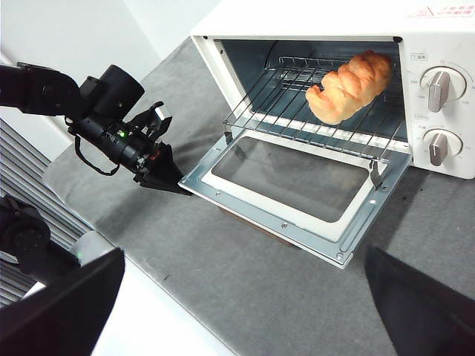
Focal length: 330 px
**You're looking through the wrist camera. How would you move to aim straight at the bread at (349, 83), in centimetres?**
12.3 centimeters to the right and 3.2 centimeters up should do it.

**What's the camera depth reading for the bread at (349, 83), in centimetres?**
39.1 centimeters or so.

